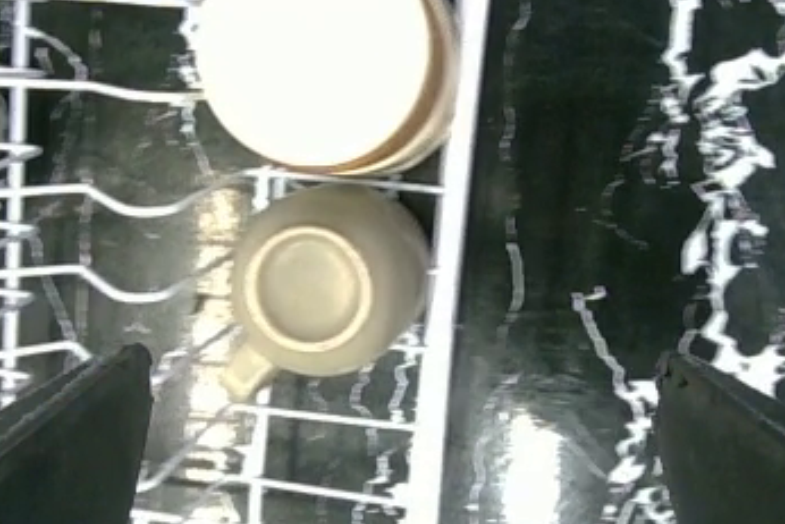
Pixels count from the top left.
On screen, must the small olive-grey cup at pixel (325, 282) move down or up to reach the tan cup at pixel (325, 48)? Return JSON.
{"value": "up"}
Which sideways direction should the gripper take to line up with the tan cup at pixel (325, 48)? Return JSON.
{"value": "left"}
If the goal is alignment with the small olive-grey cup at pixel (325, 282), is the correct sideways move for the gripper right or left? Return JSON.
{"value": "left"}
